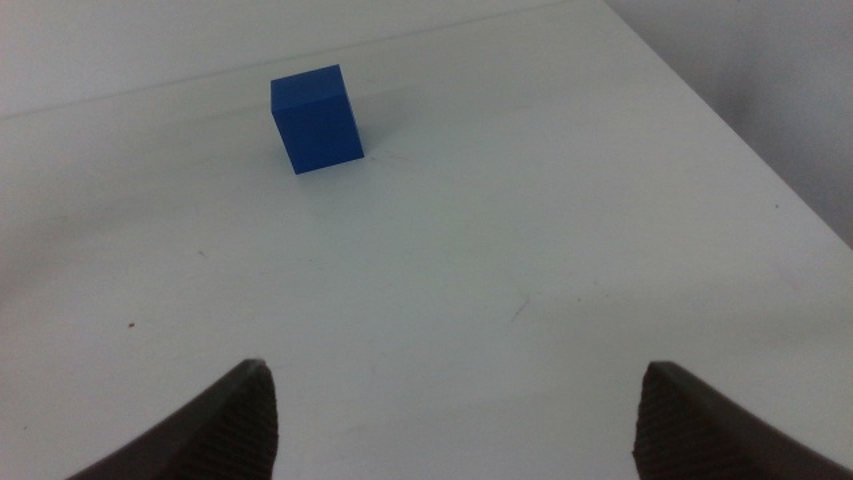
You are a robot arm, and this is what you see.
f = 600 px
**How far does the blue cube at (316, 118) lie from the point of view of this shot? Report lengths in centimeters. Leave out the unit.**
41.1

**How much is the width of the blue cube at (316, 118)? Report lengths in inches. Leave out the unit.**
2.0

